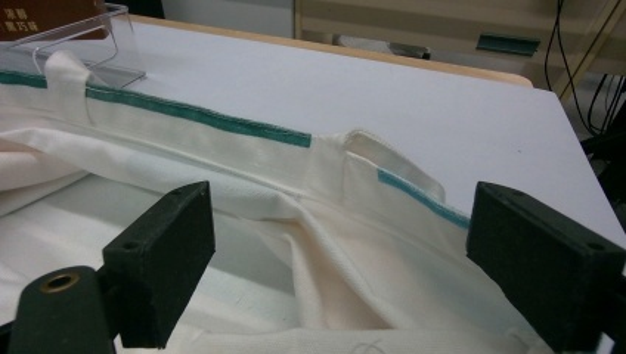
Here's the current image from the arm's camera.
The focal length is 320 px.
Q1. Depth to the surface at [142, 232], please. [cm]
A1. 6.9 cm

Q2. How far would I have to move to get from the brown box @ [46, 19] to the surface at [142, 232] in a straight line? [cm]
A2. 36.8 cm

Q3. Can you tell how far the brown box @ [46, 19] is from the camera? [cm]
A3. 31.1 cm

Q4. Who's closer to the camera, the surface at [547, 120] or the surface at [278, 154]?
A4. The surface at [278, 154]

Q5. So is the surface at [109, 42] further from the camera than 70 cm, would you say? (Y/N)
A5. N

